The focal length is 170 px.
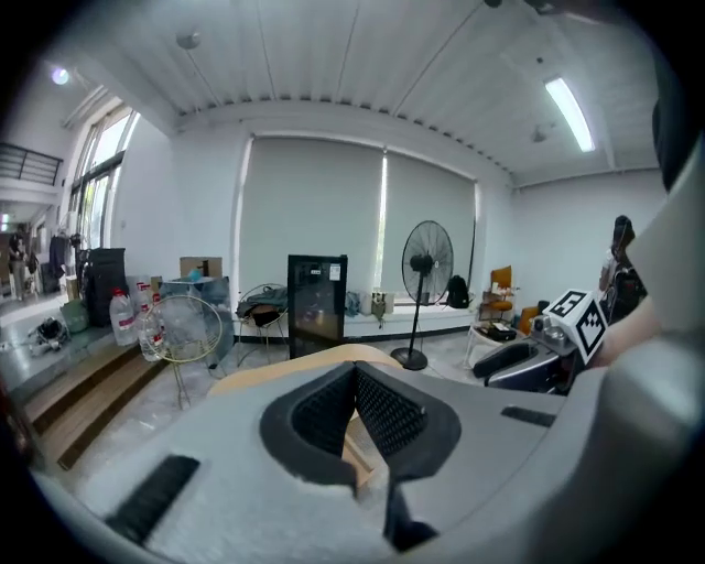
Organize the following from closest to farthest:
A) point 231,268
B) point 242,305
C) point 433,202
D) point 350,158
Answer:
1. point 242,305
2. point 231,268
3. point 350,158
4. point 433,202

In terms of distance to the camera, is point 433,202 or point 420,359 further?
point 433,202

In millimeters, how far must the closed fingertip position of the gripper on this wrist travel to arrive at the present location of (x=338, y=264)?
958

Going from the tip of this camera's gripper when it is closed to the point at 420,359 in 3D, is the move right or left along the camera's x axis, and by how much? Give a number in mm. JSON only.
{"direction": "right", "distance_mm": 703}

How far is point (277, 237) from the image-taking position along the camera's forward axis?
5.922 ft

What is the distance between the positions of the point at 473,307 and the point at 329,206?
8.719 feet

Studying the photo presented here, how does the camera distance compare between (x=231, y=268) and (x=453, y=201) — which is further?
(x=453, y=201)

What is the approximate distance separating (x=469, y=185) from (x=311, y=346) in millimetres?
3348

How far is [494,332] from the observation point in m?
1.182

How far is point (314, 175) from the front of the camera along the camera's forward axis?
1.796m

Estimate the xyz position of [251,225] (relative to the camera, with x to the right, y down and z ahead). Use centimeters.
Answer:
(-117.2, -64.6, 171.7)

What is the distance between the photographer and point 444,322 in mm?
2246

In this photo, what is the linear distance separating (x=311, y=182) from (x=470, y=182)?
2.664 m

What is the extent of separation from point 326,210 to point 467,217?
7.484ft

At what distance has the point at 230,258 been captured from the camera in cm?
157.6

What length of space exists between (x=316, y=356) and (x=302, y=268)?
1.820 ft

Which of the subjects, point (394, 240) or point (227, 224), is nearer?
point (227, 224)

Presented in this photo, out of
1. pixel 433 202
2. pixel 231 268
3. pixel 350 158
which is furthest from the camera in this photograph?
pixel 433 202

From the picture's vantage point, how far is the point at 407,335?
2.120 metres

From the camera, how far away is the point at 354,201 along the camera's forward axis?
1.946m

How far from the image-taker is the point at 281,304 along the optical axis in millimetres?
1526

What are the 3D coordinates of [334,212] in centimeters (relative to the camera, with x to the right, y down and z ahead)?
(-21.4, -82.7, 191.4)

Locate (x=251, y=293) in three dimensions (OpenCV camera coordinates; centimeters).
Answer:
(-110.7, 14.6, 166.7)

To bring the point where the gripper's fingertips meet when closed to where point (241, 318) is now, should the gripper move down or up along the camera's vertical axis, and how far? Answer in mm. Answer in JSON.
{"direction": "down", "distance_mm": 302}

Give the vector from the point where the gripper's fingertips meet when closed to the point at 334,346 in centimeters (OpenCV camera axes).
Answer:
(-13.2, 41.2, 100.5)

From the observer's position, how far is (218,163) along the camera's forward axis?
1347 mm

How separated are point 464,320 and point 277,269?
2850 mm
